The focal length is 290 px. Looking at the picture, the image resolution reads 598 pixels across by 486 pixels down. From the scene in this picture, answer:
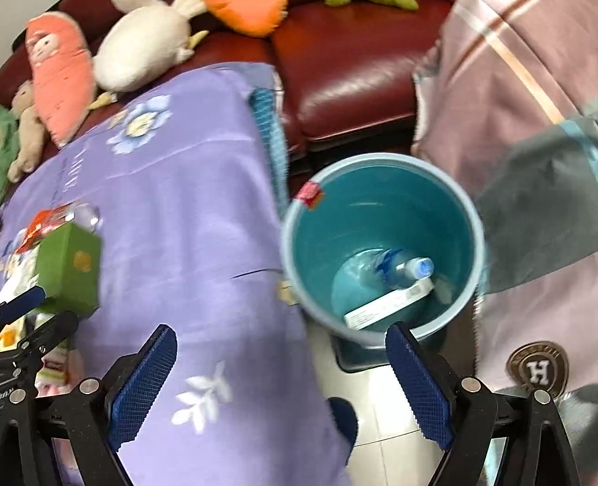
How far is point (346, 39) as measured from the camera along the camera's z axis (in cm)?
49.6

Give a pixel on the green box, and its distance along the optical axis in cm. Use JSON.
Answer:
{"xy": [69, 271], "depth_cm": 24.2}

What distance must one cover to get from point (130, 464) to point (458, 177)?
507 millimetres

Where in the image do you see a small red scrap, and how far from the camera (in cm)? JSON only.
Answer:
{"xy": [311, 194], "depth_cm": 35.0}

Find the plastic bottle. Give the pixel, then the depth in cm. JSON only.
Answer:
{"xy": [402, 269], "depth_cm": 39.5}

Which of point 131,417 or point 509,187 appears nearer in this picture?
point 131,417

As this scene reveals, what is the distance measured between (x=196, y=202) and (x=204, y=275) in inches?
3.49

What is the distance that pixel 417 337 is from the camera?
25.0cm

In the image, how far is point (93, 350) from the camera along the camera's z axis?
251mm

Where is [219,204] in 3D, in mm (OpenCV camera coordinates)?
(-83, -40, 290)

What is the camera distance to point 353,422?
55.6 centimetres

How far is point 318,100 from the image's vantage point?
1.535ft

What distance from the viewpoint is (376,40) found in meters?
0.469

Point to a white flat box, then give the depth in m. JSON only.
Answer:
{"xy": [387, 306], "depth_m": 0.434}

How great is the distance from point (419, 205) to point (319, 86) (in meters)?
0.283

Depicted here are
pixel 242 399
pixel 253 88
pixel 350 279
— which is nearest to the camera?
pixel 242 399

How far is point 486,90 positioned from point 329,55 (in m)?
0.350

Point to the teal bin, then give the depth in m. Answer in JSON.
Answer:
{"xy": [384, 239], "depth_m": 0.472}

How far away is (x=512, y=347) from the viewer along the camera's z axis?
0.214m

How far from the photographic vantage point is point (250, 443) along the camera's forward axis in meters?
0.191

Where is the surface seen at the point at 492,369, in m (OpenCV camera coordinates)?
(0.215, 0.135, 0.236)

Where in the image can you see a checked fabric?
[565, 160]

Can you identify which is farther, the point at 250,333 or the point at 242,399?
the point at 250,333
